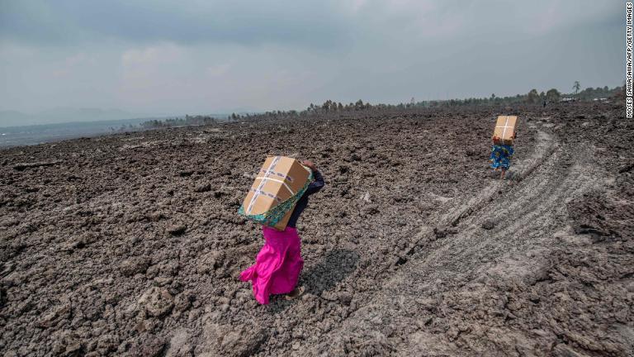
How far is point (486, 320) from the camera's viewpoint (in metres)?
3.03

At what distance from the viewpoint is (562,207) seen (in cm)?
556

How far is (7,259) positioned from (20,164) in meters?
8.78

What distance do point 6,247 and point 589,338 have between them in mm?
7616

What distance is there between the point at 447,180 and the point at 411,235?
10.8 feet

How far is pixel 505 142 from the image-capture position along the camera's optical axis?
290 inches

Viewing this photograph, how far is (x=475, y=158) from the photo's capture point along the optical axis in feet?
31.9

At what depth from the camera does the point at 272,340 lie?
322 cm

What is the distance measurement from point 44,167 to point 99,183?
4.26 meters

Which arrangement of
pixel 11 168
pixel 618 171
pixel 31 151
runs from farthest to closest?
pixel 31 151
pixel 11 168
pixel 618 171

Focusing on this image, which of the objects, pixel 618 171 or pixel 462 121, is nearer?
pixel 618 171

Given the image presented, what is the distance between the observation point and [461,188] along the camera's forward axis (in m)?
7.22

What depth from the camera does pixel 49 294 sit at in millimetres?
3787

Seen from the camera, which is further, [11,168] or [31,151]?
[31,151]

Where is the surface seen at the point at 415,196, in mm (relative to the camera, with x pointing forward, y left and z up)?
(6828, -2292, -412)

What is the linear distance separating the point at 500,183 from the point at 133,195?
8.90 metres

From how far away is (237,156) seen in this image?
11148mm

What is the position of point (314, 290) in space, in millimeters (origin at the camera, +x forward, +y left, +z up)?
(3902, 38, -1485)

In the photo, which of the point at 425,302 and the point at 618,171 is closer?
the point at 425,302

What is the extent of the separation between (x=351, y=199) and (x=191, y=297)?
4.00m

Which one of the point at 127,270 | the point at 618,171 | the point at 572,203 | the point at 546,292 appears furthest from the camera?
the point at 618,171

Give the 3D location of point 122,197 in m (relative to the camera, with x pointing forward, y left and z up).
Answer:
(6.72, 4.45, -0.44)

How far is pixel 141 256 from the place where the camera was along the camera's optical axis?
4.52 m
